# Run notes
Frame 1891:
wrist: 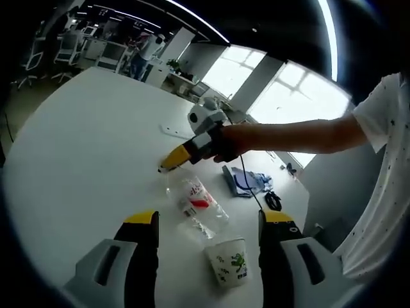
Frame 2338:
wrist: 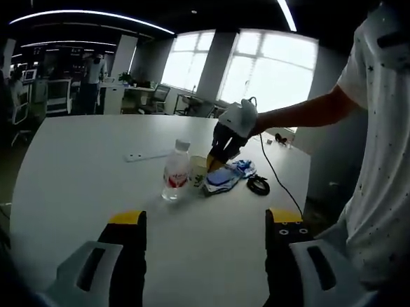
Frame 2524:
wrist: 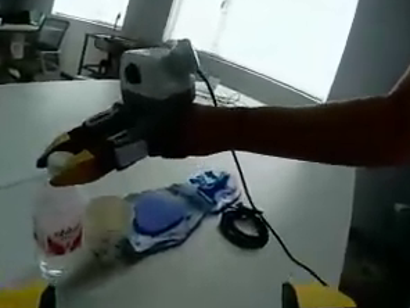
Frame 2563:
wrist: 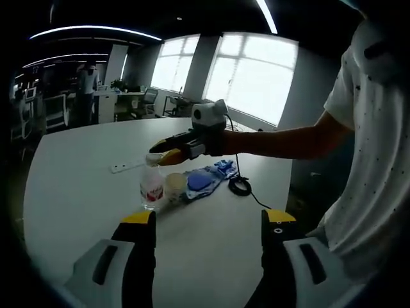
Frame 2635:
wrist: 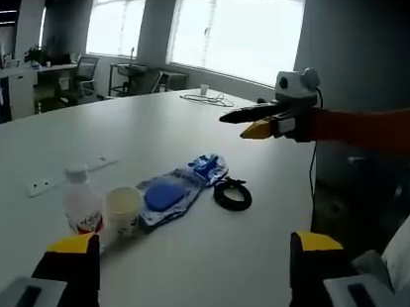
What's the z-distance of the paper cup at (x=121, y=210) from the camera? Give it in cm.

32.5 cm.

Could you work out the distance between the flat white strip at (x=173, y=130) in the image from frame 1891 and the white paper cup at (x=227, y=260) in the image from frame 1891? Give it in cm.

43.7 cm.

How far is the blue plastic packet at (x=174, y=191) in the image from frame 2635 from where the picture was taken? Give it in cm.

50.7 cm.

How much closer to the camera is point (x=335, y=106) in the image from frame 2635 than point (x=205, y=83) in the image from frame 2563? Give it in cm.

89.8 cm.

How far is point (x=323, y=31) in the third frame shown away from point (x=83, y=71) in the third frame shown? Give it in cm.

261.0 cm.

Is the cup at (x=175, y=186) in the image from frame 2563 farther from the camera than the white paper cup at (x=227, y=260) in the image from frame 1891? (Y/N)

Y.

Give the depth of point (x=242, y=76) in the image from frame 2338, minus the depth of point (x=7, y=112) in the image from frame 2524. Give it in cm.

191.9 cm.

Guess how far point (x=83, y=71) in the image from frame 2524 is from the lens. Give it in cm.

312.4 cm.

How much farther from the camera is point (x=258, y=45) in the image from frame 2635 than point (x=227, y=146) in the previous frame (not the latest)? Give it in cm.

186.6 cm.

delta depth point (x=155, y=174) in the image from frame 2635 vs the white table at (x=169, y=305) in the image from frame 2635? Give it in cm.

31.7 cm.

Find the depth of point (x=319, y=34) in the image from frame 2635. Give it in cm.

172.0 cm.

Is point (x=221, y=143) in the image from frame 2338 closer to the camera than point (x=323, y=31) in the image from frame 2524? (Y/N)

Y.

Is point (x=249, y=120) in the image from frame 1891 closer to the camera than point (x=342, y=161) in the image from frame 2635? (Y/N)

N.

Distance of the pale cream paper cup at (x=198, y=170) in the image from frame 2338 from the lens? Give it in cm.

38.8 cm.

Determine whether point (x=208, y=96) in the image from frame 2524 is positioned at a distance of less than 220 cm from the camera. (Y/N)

Y.

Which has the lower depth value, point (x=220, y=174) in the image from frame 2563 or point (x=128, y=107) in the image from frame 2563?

Point (x=220, y=174) in the image from frame 2563.

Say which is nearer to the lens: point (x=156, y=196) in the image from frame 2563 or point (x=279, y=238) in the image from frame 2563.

Point (x=279, y=238) in the image from frame 2563.

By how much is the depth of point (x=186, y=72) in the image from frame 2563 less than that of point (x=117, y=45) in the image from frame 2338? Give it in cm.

66.7 cm.

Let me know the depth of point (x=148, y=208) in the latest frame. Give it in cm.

44.1 cm.

